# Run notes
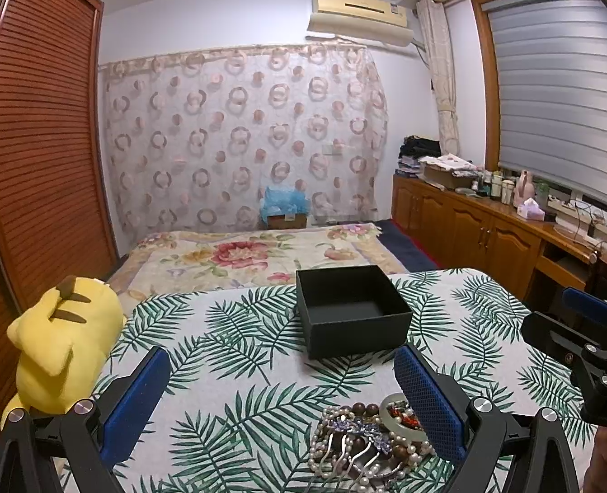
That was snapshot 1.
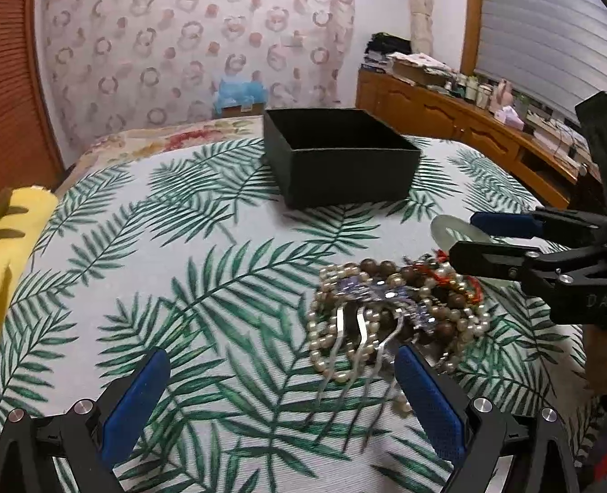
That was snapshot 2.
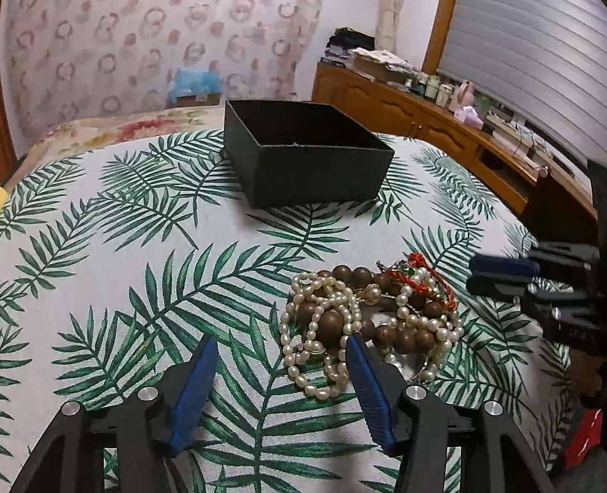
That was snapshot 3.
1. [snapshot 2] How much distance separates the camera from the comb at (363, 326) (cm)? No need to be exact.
14 cm
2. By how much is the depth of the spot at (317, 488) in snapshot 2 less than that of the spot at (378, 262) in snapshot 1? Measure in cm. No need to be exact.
112 cm
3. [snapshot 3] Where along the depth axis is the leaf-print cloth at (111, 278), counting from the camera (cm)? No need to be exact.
15 cm
